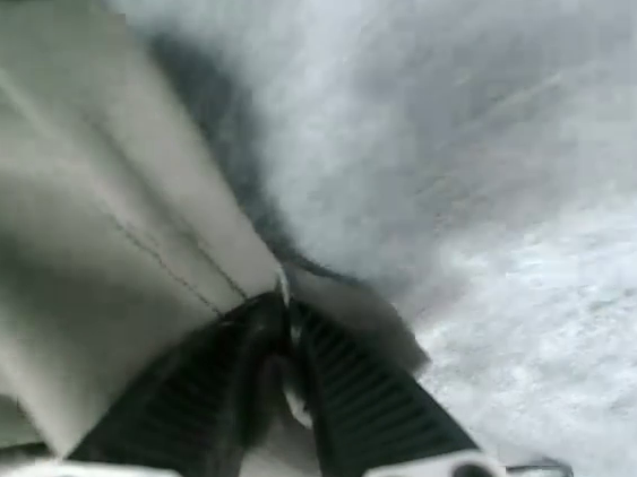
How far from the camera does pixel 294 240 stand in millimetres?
127

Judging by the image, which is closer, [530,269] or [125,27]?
[125,27]

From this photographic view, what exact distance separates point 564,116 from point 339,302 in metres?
0.070

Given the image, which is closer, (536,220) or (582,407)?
(536,220)

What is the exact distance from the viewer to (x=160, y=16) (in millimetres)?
89

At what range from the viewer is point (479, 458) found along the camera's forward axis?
79 mm

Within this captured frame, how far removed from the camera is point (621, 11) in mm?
88

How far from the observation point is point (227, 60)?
9.4 centimetres

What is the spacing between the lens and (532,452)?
0.761ft

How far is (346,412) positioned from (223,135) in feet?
0.194

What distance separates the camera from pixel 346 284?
139 mm

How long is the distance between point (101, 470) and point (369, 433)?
0.043 metres

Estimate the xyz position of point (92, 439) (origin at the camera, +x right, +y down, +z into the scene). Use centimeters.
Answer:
(-3.7, 3.3, 8.5)

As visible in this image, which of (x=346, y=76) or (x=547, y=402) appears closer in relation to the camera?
(x=346, y=76)

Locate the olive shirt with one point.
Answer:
(88, 236)

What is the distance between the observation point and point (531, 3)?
0.087 m

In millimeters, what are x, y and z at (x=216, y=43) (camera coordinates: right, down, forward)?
(-18, -35, 92)

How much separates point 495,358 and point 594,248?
0.182 feet
